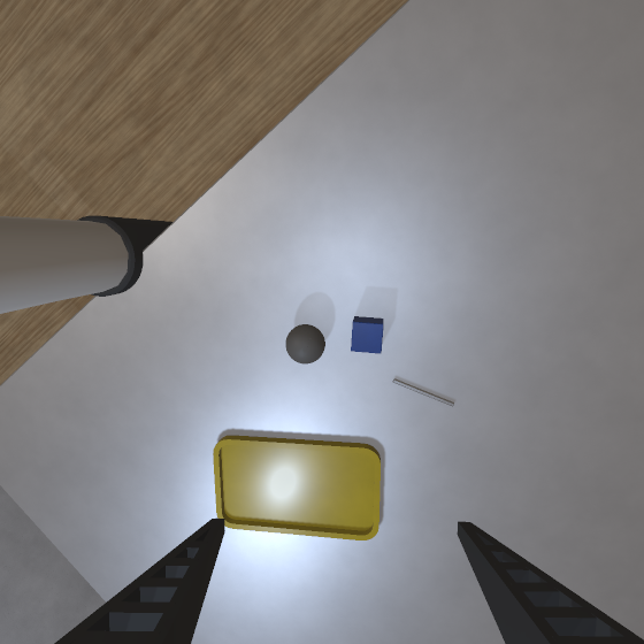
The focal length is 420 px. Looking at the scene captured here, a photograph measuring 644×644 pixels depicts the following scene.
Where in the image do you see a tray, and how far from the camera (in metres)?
(298, 487), 0.505 metres

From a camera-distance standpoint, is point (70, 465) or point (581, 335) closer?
point (581, 335)

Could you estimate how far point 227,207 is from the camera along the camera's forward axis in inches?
17.85

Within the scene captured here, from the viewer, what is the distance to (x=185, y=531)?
0.544 metres

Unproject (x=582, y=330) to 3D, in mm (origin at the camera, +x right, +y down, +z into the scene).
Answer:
(269, 9, 429)

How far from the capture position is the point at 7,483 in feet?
1.860

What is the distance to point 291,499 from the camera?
510mm

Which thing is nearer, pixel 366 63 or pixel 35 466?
pixel 366 63

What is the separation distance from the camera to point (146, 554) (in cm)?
55.9

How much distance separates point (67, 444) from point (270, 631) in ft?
1.203

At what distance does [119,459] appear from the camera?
1.757ft

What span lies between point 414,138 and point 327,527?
0.453 meters

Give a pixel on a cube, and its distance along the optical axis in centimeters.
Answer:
[367, 335], 42.8 centimeters

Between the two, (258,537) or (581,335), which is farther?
(258,537)

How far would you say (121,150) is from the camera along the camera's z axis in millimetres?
1171

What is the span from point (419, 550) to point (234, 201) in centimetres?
46.2

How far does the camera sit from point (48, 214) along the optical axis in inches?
48.72

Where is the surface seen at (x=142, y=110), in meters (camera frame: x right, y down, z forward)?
(-0.494, -0.579, 1.142)

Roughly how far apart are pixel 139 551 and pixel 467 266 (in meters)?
0.554

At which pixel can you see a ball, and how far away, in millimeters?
[305,344], 428 millimeters
